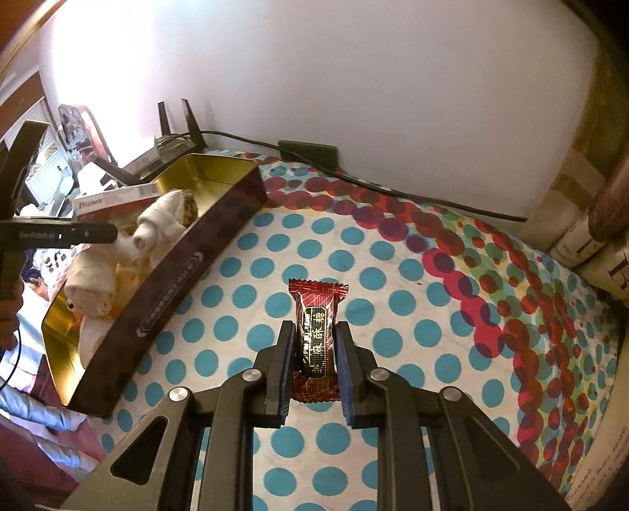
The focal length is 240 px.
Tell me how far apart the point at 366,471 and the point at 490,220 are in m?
0.284

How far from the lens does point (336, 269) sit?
8.59 inches

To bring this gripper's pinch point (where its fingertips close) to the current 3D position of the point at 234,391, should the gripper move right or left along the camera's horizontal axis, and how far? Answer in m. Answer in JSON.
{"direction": "left", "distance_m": 0.027}

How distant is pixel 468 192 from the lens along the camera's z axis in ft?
0.759

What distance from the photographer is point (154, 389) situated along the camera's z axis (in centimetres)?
16.2

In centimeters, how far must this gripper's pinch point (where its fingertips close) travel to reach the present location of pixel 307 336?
2.1

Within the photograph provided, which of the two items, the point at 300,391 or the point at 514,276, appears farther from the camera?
the point at 514,276

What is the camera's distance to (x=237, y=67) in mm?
253

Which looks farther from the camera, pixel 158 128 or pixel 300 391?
pixel 158 128

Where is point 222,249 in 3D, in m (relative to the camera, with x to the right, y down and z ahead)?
(-0.097, -0.020, 0.245)

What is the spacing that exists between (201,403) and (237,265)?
0.179 m

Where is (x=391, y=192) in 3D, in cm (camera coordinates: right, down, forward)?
(9.3, -8.9, 27.0)

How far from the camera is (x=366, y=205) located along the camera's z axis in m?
0.265

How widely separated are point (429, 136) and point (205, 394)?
0.949 ft

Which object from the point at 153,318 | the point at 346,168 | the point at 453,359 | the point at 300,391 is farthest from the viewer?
the point at 346,168

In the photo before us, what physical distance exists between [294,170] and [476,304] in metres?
0.279

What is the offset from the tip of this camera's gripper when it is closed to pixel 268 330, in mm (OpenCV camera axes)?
(-38, 15, 61)

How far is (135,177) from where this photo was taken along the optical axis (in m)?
0.328

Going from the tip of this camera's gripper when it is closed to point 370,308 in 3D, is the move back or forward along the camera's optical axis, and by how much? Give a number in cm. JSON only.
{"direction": "forward", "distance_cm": 6.3}

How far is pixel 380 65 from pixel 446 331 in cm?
26.6

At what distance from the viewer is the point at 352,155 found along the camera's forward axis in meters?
0.293

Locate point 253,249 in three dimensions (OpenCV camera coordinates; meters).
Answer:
(-0.062, -0.019, 0.244)

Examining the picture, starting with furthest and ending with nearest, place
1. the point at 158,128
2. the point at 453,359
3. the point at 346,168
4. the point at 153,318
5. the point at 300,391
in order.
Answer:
the point at 158,128
the point at 346,168
the point at 153,318
the point at 453,359
the point at 300,391

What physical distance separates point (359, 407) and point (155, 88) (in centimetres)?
65.4

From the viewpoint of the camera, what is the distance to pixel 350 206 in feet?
0.871

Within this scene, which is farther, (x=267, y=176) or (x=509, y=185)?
(x=267, y=176)

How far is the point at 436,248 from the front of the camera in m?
0.220
